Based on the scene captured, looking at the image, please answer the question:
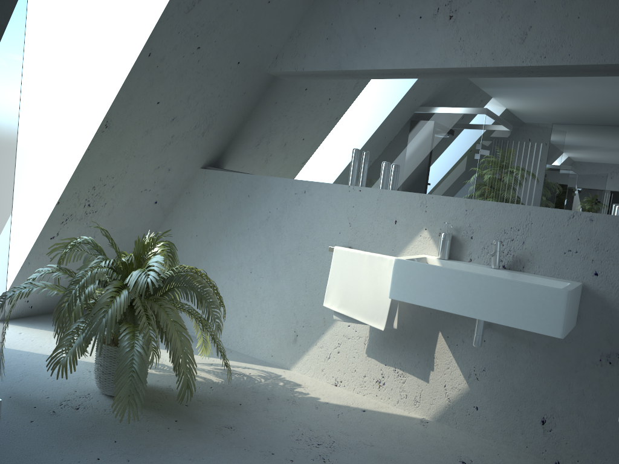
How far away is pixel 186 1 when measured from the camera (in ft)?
9.16

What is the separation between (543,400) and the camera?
8.62ft

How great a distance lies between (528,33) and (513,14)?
13cm

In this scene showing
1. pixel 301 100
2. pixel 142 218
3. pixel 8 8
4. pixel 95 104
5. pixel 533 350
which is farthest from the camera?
pixel 142 218

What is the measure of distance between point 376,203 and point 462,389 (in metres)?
1.12

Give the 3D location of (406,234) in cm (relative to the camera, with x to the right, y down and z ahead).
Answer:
(55, 2, 302)

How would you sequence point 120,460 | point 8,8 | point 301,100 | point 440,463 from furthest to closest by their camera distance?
point 301,100, point 440,463, point 120,460, point 8,8

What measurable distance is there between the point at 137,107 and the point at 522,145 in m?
2.15

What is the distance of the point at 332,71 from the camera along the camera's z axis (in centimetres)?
332

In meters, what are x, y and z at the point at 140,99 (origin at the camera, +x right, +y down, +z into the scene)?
(-0.97, -0.76, 3.09)

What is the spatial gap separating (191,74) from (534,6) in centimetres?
190

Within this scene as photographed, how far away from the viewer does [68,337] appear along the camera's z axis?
2.36 m

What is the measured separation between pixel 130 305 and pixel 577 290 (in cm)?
212

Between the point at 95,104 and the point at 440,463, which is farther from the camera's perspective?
the point at 95,104

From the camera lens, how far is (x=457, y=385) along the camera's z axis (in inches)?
113

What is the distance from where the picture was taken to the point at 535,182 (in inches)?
109

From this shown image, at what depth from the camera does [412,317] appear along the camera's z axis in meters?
3.00

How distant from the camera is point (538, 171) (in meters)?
2.75

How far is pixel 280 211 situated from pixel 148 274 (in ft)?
4.03

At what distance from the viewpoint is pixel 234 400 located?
2.89 metres

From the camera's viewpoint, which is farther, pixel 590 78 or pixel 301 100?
pixel 301 100

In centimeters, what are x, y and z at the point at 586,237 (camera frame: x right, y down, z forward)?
(130, 2, 252)

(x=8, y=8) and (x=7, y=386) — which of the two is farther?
(x=7, y=386)
